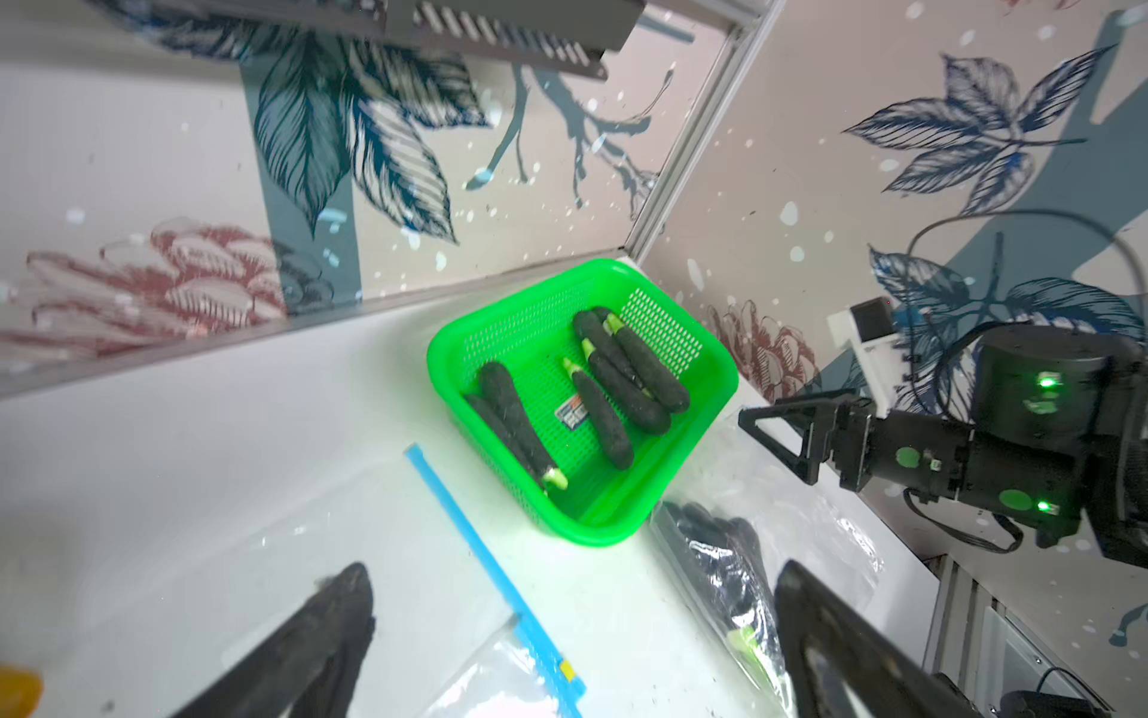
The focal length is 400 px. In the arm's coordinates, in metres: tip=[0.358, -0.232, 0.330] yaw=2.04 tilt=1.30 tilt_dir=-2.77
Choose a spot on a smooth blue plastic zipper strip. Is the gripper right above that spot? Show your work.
Smooth blue plastic zipper strip: at (568, 689)
Going straight down, the gripper lands: below the picture
Error right in the picture ≈ 0.112 m
Error up in the picture ≈ 0.028 m
Picture right, in the arm's axes = (cos(yaw), sin(yaw)) = (cos(2.04), sin(2.04)) = (-0.452, 0.892)
Picture up, in the arm's axes = (-sin(yaw), cos(yaw)) = (-0.892, -0.452)
Move = error right × picture right + error up × picture up = 0.112 × (-0.452, 0.892) + 0.028 × (-0.892, -0.452) = (-0.076, 0.087) m
New position = tip + move = (0.358, -0.232) + (-0.076, 0.087) = (0.282, -0.145) m
Distance to move = √((-0.076)² + 0.087²) = 0.116 m
Lined up (within 0.02 m)? 0.116 ≥ 0.02, so no
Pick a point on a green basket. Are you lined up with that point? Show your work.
Green basket: at (520, 332)
Going straight down, the gripper lands: below the picture
Error right in the picture ≈ 0.021 m
Error up in the picture ≈ 0.358 m
Picture right, in the arm's axes = (cos(yaw), sin(yaw)) = (cos(2.04), sin(2.04)) = (-0.452, 0.892)
Picture up, in the arm's axes = (-sin(yaw), cos(yaw)) = (-0.892, -0.452)
Move = error right × picture right + error up × picture up = 0.021 × (-0.452, 0.892) + 0.358 × (-0.892, -0.452) = (-0.329, -0.143) m
New position = tip + move = (0.358, -0.232) + (-0.329, -0.143) = (0.029, -0.375) m
Distance to move = √((-0.329)² + (-0.143)²) = 0.359 m
Lined up (within 0.02 m)? 0.359 ≥ 0.02, so no
